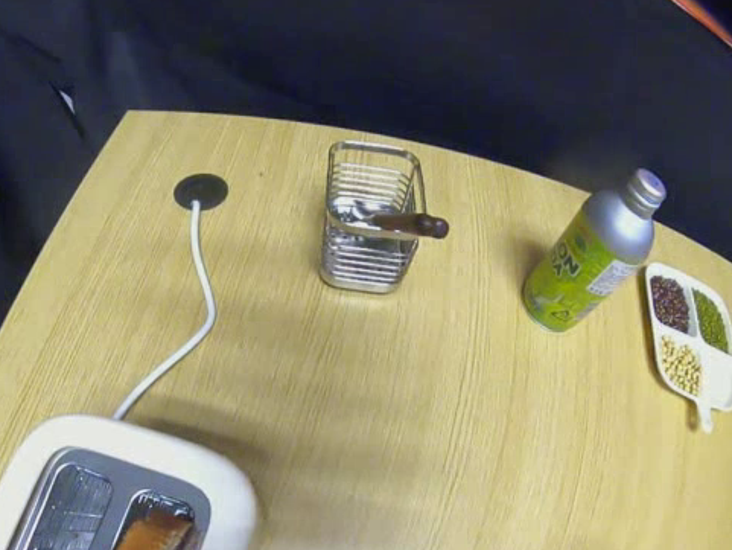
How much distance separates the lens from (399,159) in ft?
1.50

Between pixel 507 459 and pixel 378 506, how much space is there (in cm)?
12.2

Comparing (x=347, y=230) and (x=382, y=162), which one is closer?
(x=347, y=230)

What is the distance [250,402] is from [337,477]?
9.9 cm

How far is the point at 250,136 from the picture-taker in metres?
0.59

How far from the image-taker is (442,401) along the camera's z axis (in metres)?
0.41

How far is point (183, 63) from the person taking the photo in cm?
74.3

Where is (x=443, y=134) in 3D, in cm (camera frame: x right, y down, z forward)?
(12.9, -22.8, 69.8)

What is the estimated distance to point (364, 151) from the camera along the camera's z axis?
1.483 ft

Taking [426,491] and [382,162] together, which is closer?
[426,491]

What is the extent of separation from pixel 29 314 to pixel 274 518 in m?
0.33

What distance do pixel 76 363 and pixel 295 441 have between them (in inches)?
8.37

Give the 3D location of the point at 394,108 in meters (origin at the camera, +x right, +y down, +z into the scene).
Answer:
(0.064, -0.271, 0.697)

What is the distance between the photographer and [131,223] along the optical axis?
489mm

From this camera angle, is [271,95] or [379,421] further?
[271,95]

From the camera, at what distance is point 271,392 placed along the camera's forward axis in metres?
0.39

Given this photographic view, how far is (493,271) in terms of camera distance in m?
0.50

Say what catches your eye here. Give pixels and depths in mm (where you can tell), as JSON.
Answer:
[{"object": "green bottle", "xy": [589, 258]}, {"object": "wire rack", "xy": [362, 204]}, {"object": "white cord", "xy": [210, 310]}, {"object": "divided dish", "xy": [691, 335]}, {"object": "light wooden table", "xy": [370, 453], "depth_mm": 374}]
